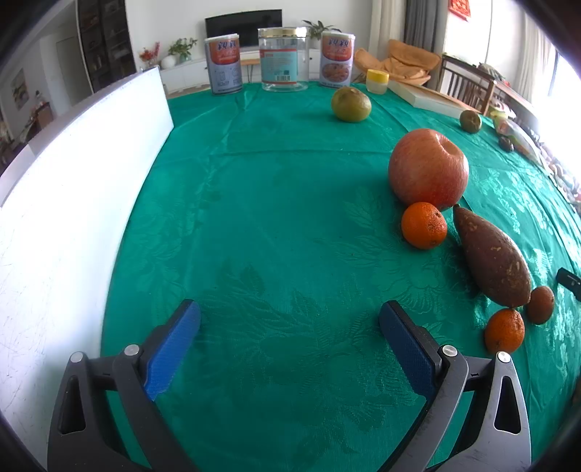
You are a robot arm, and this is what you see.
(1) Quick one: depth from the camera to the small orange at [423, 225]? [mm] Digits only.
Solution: 122
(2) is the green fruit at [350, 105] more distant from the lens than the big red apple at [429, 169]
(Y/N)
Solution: Y.
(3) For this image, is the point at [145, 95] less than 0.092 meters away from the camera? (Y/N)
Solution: N.
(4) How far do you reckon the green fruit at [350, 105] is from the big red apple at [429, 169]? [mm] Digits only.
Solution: 154
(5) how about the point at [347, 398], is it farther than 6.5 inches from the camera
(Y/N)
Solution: N.
